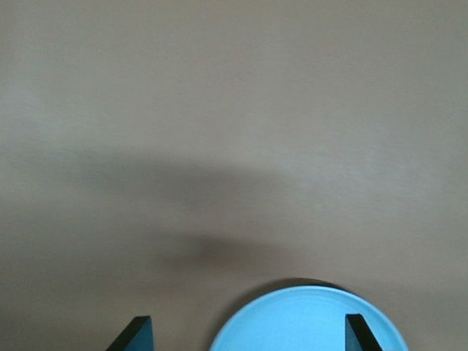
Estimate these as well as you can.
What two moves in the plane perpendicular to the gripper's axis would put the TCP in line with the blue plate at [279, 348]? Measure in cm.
2.1 centimetres right, 10.6 centimetres down
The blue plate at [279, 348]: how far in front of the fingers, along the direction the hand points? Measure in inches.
5.8 inches
